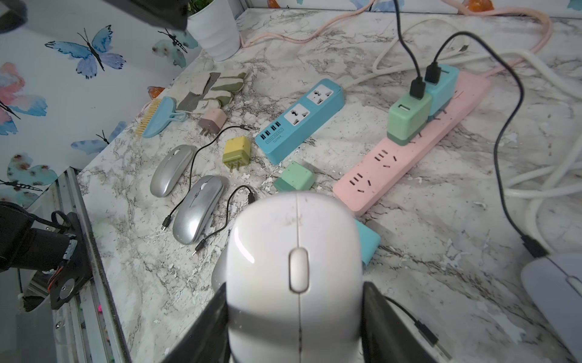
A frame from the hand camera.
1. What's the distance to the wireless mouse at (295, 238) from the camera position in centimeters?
7.4
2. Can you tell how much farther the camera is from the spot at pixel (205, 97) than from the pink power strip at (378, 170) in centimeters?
24.9
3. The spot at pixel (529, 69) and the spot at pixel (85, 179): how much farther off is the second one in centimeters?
25.4
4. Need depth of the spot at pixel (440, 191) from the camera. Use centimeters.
23.6
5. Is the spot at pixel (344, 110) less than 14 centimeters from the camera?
No.
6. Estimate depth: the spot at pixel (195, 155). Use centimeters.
38.3
